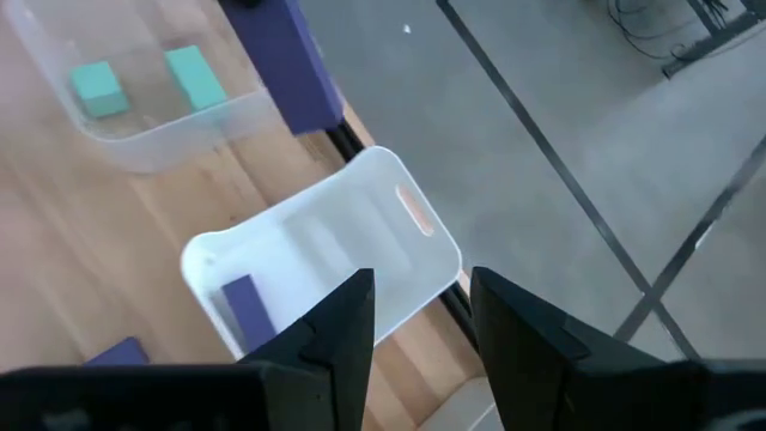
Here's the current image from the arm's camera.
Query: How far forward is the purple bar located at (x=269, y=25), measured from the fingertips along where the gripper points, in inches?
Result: 3
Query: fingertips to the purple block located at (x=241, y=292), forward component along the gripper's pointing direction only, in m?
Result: 0.19
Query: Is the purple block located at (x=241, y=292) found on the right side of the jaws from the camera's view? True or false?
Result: false
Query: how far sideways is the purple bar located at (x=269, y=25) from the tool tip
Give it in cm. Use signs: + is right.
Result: -6
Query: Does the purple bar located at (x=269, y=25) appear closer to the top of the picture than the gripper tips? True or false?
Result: true
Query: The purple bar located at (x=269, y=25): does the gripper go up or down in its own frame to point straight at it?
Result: up
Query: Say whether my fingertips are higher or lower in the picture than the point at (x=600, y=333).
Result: higher
